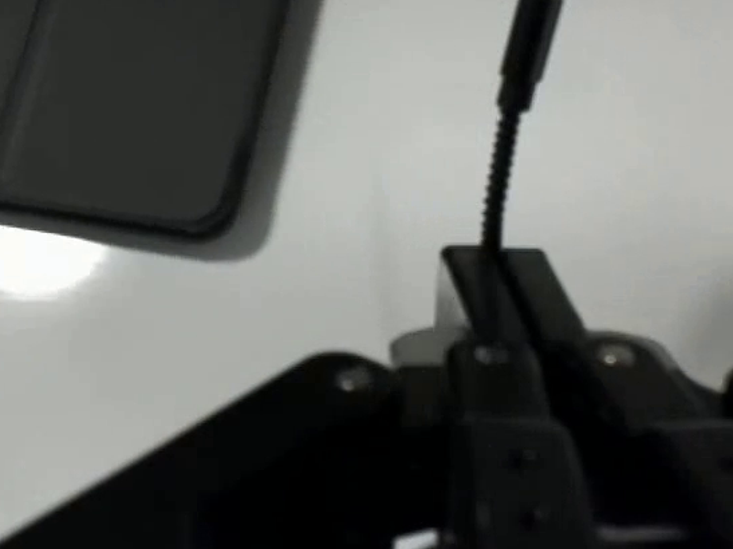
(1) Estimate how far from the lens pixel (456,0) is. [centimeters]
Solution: 26.7 centimeters
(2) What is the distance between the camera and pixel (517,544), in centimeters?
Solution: 8.8 centimeters
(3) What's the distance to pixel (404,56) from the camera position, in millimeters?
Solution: 265 millimeters
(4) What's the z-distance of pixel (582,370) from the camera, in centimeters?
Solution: 12.8 centimeters
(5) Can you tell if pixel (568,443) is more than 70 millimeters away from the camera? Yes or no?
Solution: yes
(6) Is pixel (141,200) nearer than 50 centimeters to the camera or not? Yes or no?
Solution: yes
